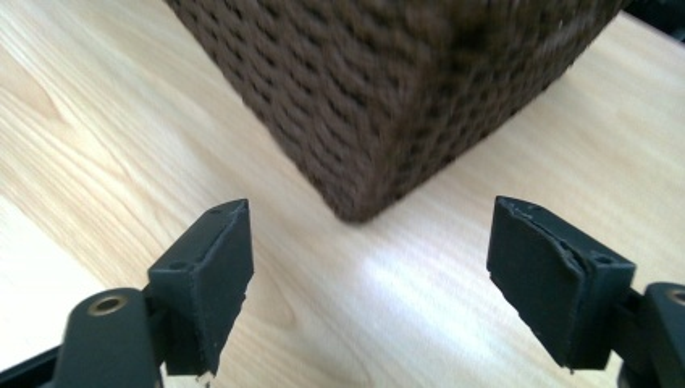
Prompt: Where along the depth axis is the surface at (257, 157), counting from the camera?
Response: about 7.3 inches

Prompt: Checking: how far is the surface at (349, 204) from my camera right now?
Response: about 6.4 inches

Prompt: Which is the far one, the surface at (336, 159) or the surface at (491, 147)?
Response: the surface at (491, 147)

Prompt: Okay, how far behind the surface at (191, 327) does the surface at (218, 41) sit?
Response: about 4.9 inches

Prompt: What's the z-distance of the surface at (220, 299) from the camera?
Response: about 2.9 inches

